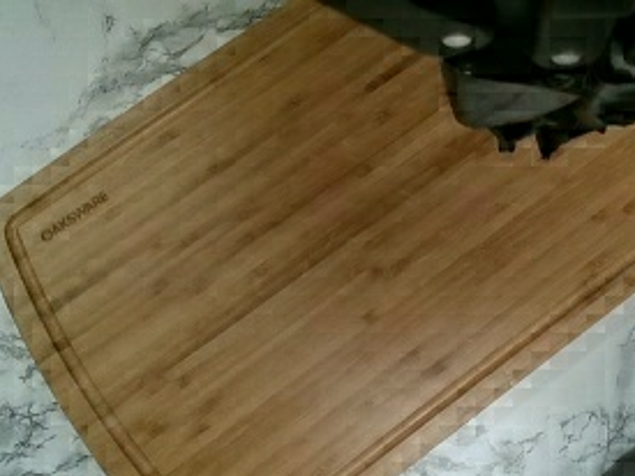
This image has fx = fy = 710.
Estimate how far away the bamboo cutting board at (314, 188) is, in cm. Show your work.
Actual size: about 29.6 cm
Edges: (217, 48), (471, 415)
Size in pixels = sqrt((471 - 217)^2 + (415 - 48)^2) = 446 px
Depth = focal length * actual size / size in pixels = 710 * 29.6 / 446 = 47.1 cm
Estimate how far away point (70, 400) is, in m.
0.443
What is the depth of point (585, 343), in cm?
46.0
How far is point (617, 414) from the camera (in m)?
0.453
